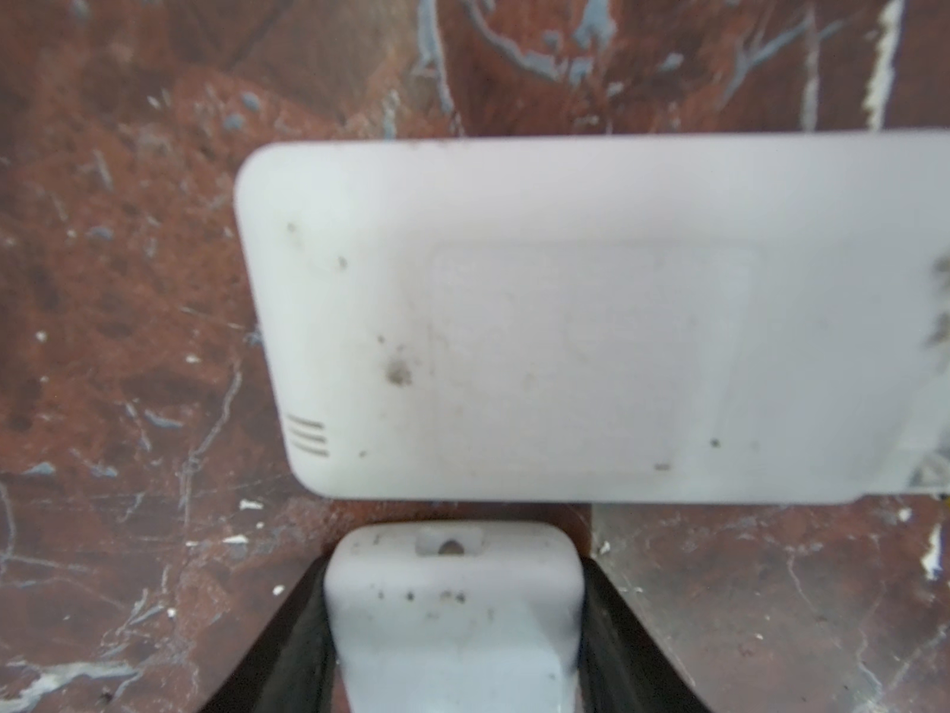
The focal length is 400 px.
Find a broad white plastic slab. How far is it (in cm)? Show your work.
Position in the image: (457, 632)
Edges: (329, 617), (580, 617)
Apparent size = 580 − 329 = 251 px
Actual size ≈ 5.2 cm
Depth = focal length × actual size / apparent size = 400 × 5.2 / 251 = 8.3 cm
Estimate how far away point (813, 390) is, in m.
0.056
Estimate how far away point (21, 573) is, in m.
0.099
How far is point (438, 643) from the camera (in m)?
0.083
